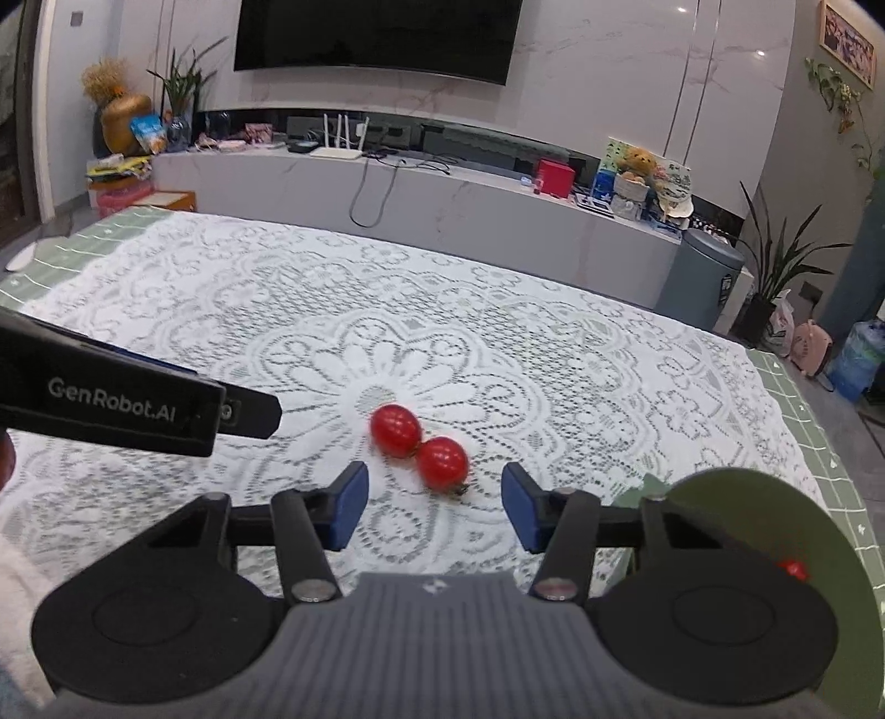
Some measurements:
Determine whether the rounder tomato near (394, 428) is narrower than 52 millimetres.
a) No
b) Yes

b

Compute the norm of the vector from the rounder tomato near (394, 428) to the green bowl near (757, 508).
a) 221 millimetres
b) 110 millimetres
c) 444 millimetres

a

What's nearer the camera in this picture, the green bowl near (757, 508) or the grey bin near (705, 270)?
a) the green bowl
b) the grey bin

a

